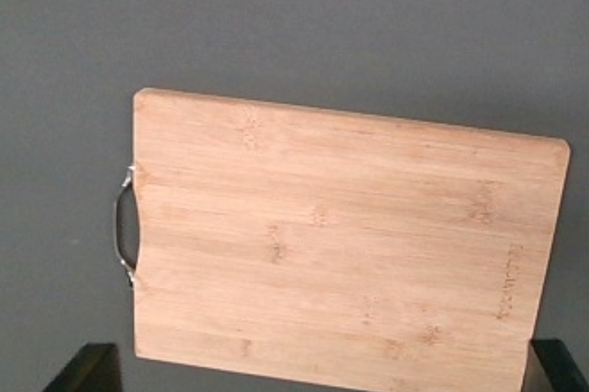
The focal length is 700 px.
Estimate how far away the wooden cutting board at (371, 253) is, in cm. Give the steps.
Actual size ≈ 32.3 cm
Opposite edges: (140, 223), (543, 276)
Size in pixels = √((543 − 140)² + (276 − 223)²) = 406 px
Distance = focal length × actual size ÷ size in pixels = 700 × 32.3 ÷ 406 = 55.7 cm
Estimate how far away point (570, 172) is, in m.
0.530
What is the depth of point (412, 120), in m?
0.523
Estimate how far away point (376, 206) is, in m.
0.536
